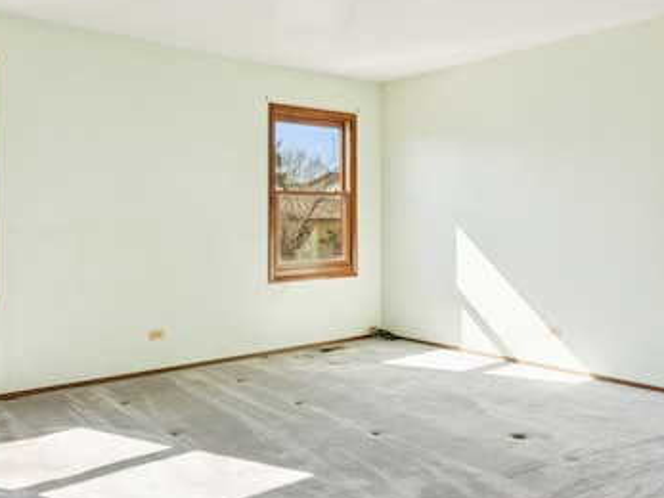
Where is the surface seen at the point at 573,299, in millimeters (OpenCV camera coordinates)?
(1908, 404, 5509)

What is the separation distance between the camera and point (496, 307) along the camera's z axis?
598 centimetres

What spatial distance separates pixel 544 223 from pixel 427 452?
2808mm

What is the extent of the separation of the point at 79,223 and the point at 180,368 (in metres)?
1.53

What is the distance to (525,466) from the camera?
3.44 metres

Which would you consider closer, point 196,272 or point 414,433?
point 414,433

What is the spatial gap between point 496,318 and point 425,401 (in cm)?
172

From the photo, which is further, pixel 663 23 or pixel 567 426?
pixel 663 23

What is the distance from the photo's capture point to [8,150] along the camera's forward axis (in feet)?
13.3

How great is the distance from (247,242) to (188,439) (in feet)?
7.95

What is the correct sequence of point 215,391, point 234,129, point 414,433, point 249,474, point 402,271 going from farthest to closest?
1. point 402,271
2. point 234,129
3. point 215,391
4. point 414,433
5. point 249,474

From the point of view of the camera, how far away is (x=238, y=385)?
15.4 ft

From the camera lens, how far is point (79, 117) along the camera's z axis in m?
4.44

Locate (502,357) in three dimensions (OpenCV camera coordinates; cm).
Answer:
(148, 96, 599)

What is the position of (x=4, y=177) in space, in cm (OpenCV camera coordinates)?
(-230, -50, 404)

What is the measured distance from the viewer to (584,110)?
5.38 metres

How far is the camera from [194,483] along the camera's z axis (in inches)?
116

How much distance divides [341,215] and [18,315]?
347 centimetres

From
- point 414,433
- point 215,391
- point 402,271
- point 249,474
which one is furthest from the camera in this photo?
point 402,271

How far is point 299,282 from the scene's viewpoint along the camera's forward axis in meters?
6.12

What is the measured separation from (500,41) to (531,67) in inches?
17.9

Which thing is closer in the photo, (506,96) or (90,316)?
(90,316)

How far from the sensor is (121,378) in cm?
474
